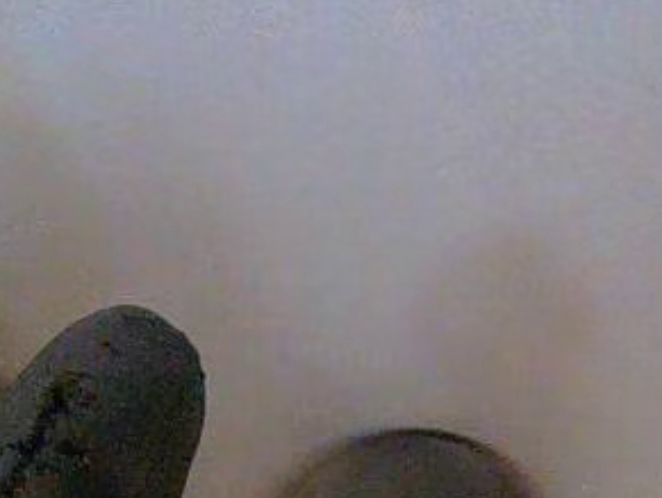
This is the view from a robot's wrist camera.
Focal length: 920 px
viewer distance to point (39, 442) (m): 0.07
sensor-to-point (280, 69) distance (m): 0.59
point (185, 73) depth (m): 0.60
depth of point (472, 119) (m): 0.58
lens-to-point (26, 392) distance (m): 0.08
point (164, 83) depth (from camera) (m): 0.61
